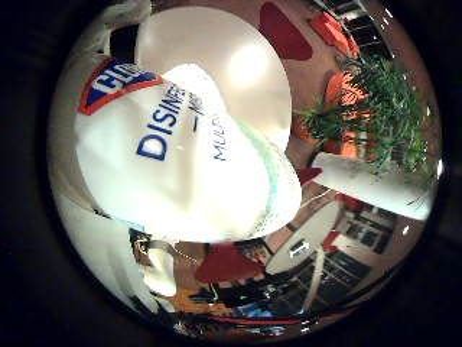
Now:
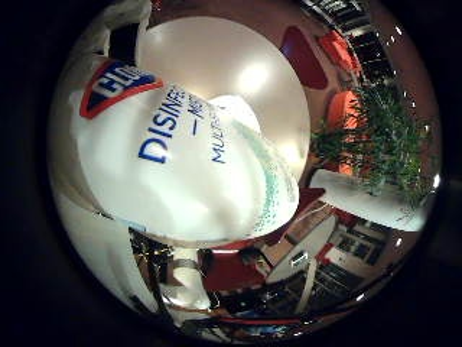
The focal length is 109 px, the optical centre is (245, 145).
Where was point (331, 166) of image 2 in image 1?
[331, 148]
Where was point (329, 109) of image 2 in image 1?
[327, 89]
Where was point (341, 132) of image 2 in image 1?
[339, 109]
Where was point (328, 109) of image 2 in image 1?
[326, 89]
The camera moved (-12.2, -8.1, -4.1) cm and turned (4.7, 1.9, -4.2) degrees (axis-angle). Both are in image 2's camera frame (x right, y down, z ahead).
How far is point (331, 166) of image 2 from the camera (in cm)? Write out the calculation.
Match in image 1: (331, 148)
Lens distortion: too large to triangulate
Estimated depth ≈ 167.5 cm
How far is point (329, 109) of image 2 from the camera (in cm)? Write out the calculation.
Match in image 1: (327, 89)
Lens distortion: too large to triangulate
Estimated depth ≈ 186.5 cm
